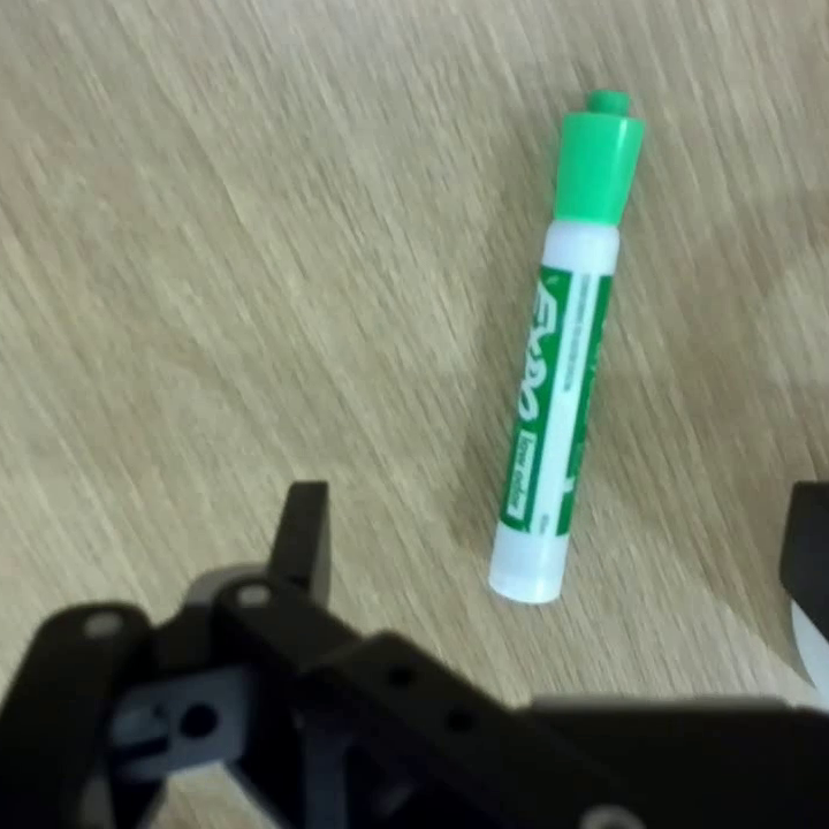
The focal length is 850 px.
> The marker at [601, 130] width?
1.6 cm
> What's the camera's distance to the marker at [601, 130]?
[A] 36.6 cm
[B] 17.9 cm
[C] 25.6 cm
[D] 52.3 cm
B
